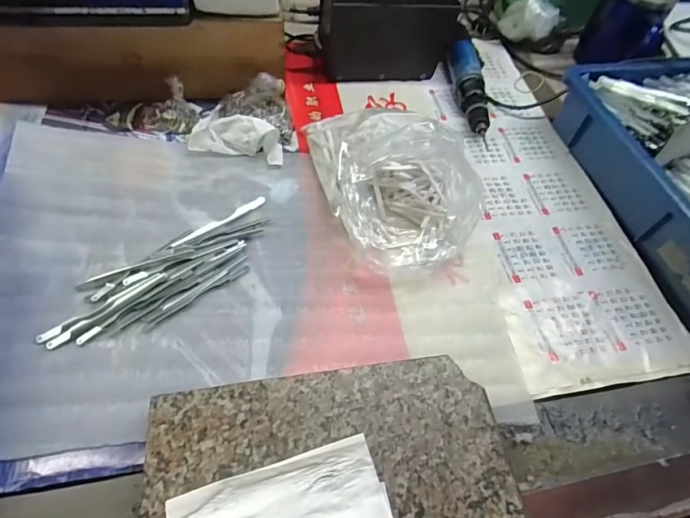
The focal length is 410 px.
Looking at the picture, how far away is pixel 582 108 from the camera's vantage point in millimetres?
491

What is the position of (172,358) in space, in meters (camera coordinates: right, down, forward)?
(-0.141, 0.082, 0.340)

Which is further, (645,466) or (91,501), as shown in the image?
(645,466)

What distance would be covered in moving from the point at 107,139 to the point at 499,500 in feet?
1.597

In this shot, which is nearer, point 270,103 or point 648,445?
point 648,445

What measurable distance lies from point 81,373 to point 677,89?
726mm

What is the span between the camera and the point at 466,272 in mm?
414

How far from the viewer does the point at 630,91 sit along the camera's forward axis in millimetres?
503

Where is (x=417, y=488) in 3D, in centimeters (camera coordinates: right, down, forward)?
(4.8, 15.3, 27.7)

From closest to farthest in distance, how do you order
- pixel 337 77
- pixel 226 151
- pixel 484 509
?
pixel 484 509 < pixel 226 151 < pixel 337 77

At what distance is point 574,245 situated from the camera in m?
0.456

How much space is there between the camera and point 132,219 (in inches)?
16.14

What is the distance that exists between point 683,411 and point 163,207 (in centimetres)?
51.5

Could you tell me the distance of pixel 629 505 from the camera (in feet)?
1.019

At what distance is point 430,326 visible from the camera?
38.1 cm

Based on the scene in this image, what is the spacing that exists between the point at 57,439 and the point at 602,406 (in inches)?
16.93

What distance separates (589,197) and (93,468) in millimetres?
557

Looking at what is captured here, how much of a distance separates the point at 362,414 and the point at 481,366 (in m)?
0.124

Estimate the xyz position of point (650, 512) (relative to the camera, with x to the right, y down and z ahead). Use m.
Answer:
(0.226, 0.187, 0.307)

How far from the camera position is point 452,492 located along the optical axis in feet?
0.911

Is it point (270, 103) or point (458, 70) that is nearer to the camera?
point (270, 103)

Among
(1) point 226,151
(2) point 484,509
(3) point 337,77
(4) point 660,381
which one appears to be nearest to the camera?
(2) point 484,509

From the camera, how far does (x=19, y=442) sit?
0.296 meters
